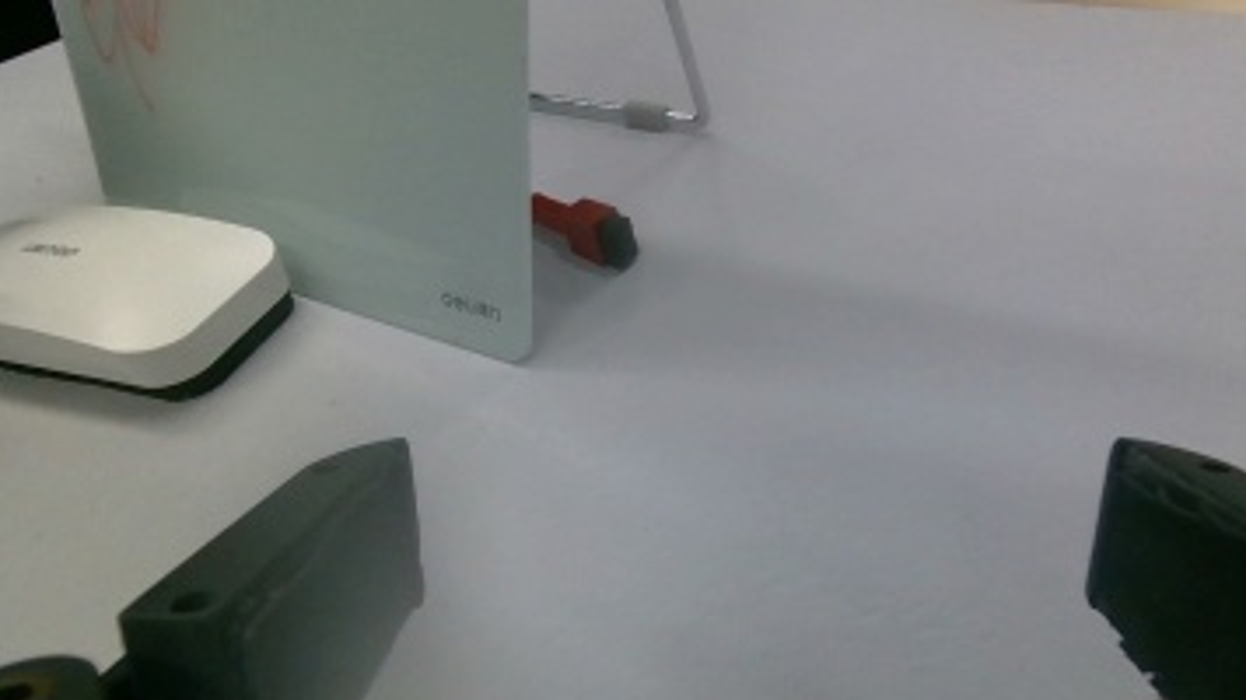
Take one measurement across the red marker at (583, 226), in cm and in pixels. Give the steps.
True span ≈ 1.8 cm
Edges: (574, 254), (592, 201)
Span in the image = √((592 − 574)² + (254 − 201)²) = 56 px
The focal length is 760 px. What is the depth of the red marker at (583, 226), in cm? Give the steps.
Depth = focal length × true span ÷ span in the image = 760 × 1.8 ÷ 56 = 24.4 cm
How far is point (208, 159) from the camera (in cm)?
25.4
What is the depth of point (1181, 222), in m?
0.232
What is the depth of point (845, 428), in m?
0.188
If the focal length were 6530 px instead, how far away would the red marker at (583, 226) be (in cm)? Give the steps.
Depth = focal length × true span ÷ span in the image = 6530 × 1.8 ÷ 56 = 209.9 cm
